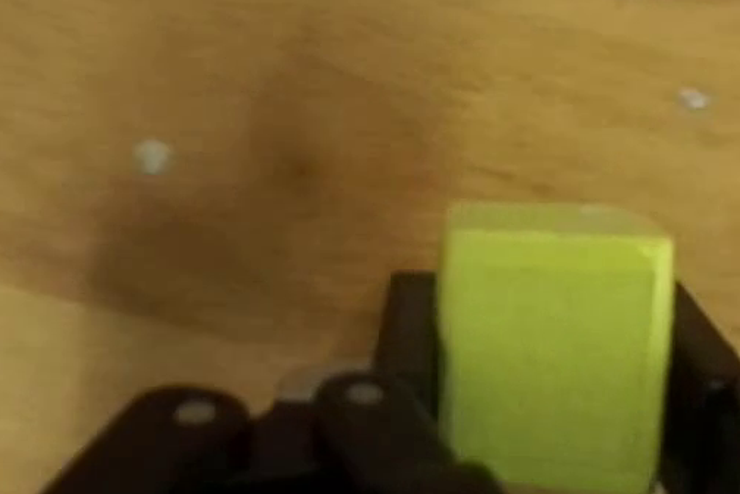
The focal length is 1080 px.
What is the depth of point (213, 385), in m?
0.203
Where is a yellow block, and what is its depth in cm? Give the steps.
Location: (555, 306)
Opposite edges: (442, 338), (669, 355)
Span in the image = √((669 − 442)² + (355 − 338)²) = 228 px
True span ≈ 3.0 cm
Distance from the camera = focal length × true span ÷ span in the image = 1080 × 3.0 ÷ 228 = 14.2 cm
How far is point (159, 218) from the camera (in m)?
0.196
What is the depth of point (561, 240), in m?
0.141
